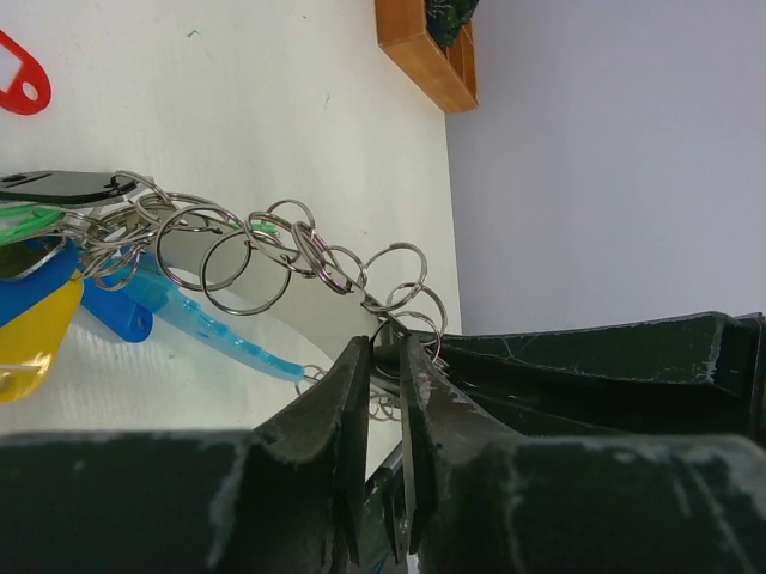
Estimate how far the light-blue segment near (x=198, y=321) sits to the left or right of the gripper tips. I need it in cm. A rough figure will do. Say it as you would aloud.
Left by eight centimetres
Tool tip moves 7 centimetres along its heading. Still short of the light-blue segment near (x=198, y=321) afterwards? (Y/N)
N
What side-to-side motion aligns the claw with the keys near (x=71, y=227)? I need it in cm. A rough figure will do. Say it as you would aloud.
Left by nine centimetres
